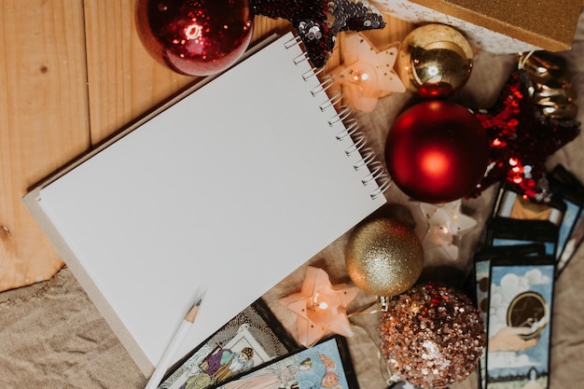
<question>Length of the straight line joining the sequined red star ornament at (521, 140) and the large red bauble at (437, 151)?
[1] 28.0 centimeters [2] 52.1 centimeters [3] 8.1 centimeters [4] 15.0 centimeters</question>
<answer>3</answer>
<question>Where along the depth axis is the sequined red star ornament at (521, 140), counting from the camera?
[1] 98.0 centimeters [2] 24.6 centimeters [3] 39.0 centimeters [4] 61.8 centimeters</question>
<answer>4</answer>
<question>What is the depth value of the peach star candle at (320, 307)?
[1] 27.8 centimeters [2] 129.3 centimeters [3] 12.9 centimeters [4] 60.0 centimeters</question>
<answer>4</answer>
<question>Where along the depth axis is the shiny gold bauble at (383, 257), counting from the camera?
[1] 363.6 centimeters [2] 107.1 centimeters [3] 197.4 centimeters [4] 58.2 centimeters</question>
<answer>4</answer>
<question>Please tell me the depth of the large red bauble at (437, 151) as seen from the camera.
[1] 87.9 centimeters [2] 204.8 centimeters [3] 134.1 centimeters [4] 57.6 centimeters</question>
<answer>4</answer>
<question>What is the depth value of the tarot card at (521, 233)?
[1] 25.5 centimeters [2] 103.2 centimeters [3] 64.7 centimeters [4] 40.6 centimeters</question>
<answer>3</answer>
